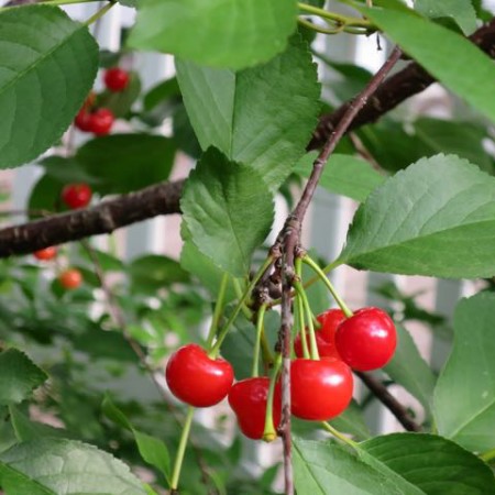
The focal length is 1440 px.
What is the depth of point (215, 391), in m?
0.41
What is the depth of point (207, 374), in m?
0.41
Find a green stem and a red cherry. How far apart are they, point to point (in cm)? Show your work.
Green stem: pixel (238, 308), depth ≈ 39.5 cm
Red cherry: pixel (198, 376), depth ≈ 41.3 cm
Difference across the image ≈ 2.4 cm
Depth difference = 41.3 - 39.5 = 1.8 cm
Distance = √(difference across the image² + depth difference²) = √(2.4² + 1.8²) = 3.0 cm
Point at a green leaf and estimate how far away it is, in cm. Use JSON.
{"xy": [441, 223], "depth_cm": 41.7}
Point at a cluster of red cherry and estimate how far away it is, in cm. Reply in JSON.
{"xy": [306, 373], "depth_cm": 38.6}
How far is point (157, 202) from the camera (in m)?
0.62
